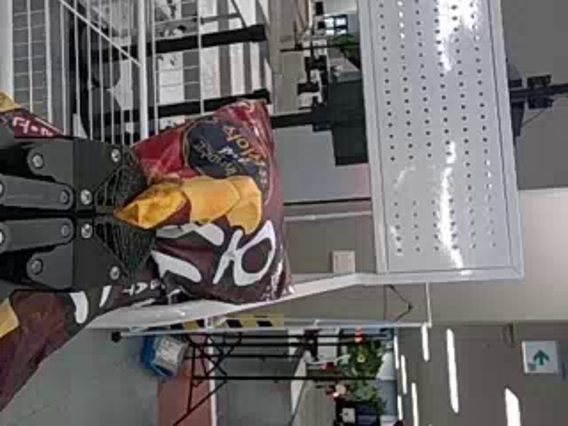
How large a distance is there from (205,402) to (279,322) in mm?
872

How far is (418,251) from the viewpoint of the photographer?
21.23 inches

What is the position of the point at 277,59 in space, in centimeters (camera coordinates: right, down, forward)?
(-11.9, -290.1, 724.8)

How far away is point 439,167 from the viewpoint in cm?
53.7

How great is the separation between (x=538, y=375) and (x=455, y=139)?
10.438 feet

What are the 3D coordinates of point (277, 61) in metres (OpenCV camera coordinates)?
(-0.120, -2.889, 7.302)

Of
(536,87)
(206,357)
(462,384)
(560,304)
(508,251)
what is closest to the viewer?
(508,251)

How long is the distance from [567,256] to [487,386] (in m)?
1.508

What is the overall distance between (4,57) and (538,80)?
1.543 meters

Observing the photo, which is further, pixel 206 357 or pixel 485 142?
pixel 206 357

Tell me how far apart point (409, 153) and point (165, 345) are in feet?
6.889

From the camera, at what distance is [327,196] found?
7.368 feet

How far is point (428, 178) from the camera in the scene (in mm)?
539

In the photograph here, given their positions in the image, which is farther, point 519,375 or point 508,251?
point 519,375

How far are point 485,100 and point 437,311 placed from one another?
1.795m

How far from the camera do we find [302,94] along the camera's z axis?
926.1 cm

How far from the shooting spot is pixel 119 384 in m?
2.000

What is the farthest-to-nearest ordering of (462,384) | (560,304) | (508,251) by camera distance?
(462,384) > (560,304) > (508,251)

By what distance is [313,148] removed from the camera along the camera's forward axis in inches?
89.43

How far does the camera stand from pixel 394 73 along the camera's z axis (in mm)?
547

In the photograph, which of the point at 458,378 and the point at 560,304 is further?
the point at 458,378

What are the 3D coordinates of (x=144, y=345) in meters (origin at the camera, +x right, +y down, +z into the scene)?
(-0.809, 0.767, 2.227)

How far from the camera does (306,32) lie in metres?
7.847
